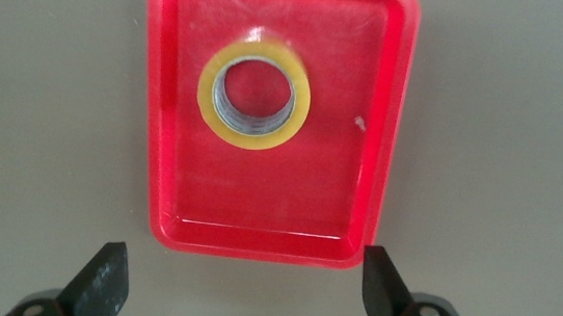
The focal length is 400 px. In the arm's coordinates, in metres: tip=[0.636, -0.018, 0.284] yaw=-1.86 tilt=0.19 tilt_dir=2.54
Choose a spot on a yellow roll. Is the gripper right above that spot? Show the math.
Yellow roll: pixel (246, 132)
Spot straight below the gripper: (278, 85)
Offset right in the picture ≈ -0.032 m
Offset up in the picture ≈ -0.040 m
Picture right, in the arm's axes = (cos(yaw), sin(yaw)) = (cos(-1.86), sin(-1.86)) = (-0.285, -0.958)
Picture up, in the arm's axes = (-sin(yaw), cos(yaw)) = (0.958, -0.285)
Move = offset right × picture right + offset up × picture up = -0.032 × (-0.285, -0.958) + (-0.040) × (0.958, -0.285) = (-0.029, 0.042) m
New position = tip + move = (0.636, -0.018) + (-0.029, 0.042) = (0.607, 0.024) m
Length of the move = √((-0.029)² + 0.042²) = 0.051 m
Lined up (within 0.02 m)? 0.051 ≥ 0.02, so no
